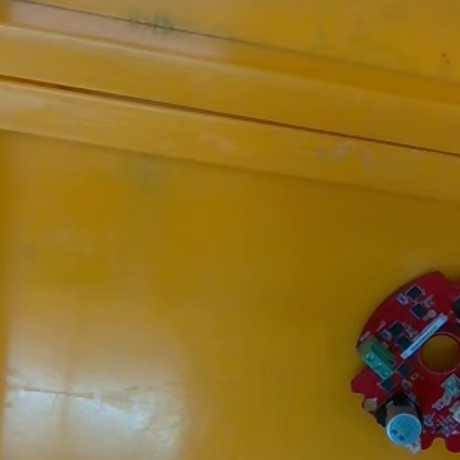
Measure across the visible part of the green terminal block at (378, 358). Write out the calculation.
Real size: about 1.9 cm
Endpoints: (362, 342), (392, 372)
Apparent size = sqrt((392 - 362)^2 + (372 - 342)^2) = 42 px
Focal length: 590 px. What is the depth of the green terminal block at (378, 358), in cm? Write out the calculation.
Distance from the camera = focal length * real size / apparent size = 590 * 1.9 / 42 = 26.7 cm
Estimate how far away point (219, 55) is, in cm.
22.4
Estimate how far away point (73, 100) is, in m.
0.173
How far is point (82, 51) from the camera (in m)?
0.170
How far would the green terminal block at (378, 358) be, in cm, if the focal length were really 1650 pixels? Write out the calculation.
Distance from the camera = focal length * real size / apparent size = 1650 * 1.9 / 42 = 74.6 cm
